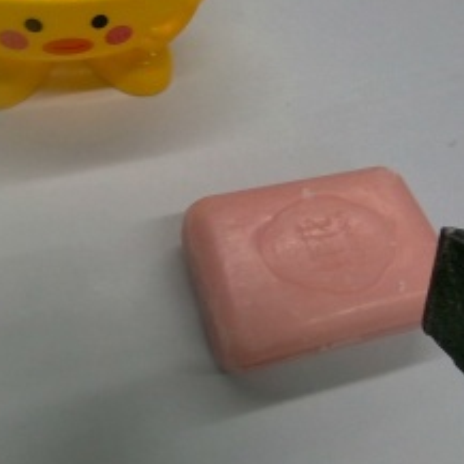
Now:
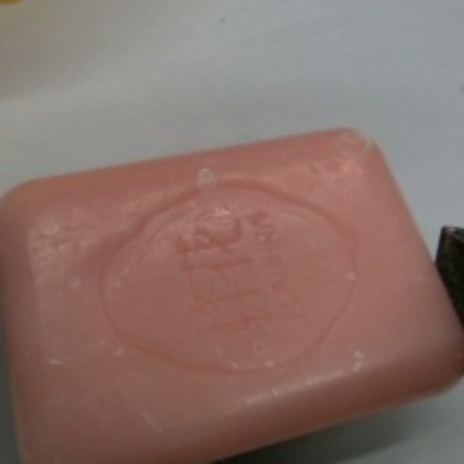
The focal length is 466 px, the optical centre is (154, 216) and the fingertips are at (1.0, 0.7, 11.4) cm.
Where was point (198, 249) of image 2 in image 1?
[308, 229]
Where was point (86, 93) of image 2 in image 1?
[208, 150]
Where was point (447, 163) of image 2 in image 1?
[444, 192]
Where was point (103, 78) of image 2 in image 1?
[217, 141]
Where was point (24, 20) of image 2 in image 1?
[162, 106]
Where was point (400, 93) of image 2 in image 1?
[409, 148]
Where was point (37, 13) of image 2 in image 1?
[169, 102]
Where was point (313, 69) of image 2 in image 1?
[350, 134]
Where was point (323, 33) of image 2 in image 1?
[355, 111]
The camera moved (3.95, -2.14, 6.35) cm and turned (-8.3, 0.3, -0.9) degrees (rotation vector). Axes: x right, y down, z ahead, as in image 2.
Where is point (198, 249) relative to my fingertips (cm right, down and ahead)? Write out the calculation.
Same point in image 1: (308, 229)
Lens distortion: small
With the camera's turn undone = (308, 229) rotated by (8.3, -0.3, 0.9) degrees = (307, 164)
Parallax in x = 307 − 198 = 109 px
Pixels from centre = 307 − 154 = 153 px
Depth = (focal length × move right − pixels from centre × move ahead) ÷ parallax = (466 × 3.95 − 153 × 6.35) ÷ 109 = (1840.7 − 971.55) ÷ 109 = 869.15 ÷ 109 = 8.0 cm
Right of the camera = (x − centre x) × depth ÷ focal length = (198 − 154) × 8.0 ÷ 466 = 0.8 cm
Down from the camera = (y − centre y) × depth ÷ focal length = (249 − 216) × 8.0 ÷ 466 = 0.6 cm
Offset = (right, down, depth) − fingertips = (0.8, 0.6, 8.0) − (1.0, 0.7, 11.4) = (-0.2, -0.1, -3.4) cm
Would the fingertips close on that exact spot? maybe
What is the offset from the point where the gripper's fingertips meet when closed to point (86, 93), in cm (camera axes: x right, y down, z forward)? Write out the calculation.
Same point in image 1: (208, 150)
Lens distortion: small
With the camera's turn undone = (208, 150) rotated by (8.3, -0.3, 0.9) degrees = (209, 80)
Parallax in x = 209 − 86 = 123 px
Pixels from centre = 209 − 154 = 55 px
Depth = (focal length × move right − pixels from centre × move ahead) ÷ parallax = (466 × 3.95 − 55 × 6.35) ÷ 123 = (1840.7 − 349.25) ÷ 123 = 1491.45 ÷ 123 = 12.1 cm
Right of the camera = (x − centre x) × depth ÷ focal length = (86 − 154) × 12.1 ÷ 466 = -1.8 cm
Down from the camera = (y − centre y) × depth ÷ focal length = (93 − 216) × 12.1 ÷ 466 = -3.2 cm
Offset = (right, down, depth) − fingertips = (-1.8, -3.2, 12.1) − (1.0, 0.7, 11.4) = (-2.8, -3.9, 0.7) cm
Would the fingertips close on that exact spot? no
